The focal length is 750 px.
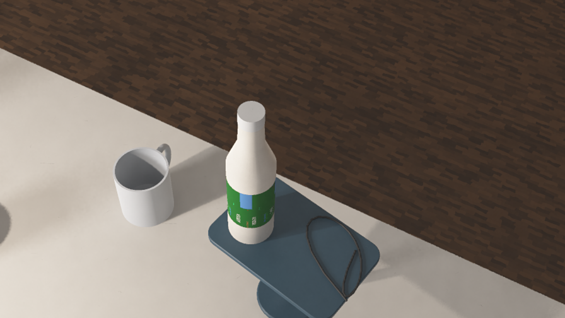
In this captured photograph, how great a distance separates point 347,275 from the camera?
3.114ft

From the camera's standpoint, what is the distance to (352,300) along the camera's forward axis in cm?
109.7

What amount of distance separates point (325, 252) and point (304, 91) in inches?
57.95

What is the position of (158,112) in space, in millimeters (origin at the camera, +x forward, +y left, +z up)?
(2326, 385, 144)

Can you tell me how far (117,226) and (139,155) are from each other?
4.63 inches

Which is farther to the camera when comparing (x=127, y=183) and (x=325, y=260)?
(x=127, y=183)

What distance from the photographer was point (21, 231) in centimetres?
114.5

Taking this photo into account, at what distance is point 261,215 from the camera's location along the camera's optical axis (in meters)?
0.921

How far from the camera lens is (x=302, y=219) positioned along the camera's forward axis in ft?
3.270

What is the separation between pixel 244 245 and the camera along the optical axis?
0.970 metres

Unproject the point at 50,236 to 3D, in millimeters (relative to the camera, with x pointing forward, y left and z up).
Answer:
(1142, 354, -118)

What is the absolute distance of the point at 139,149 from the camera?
112.7 centimetres

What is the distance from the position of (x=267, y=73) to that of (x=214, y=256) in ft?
4.521

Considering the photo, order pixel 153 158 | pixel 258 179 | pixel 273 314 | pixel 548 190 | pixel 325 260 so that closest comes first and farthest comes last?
pixel 258 179 → pixel 325 260 → pixel 273 314 → pixel 153 158 → pixel 548 190

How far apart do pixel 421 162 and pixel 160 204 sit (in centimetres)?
127.5

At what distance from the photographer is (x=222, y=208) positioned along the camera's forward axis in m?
1.183
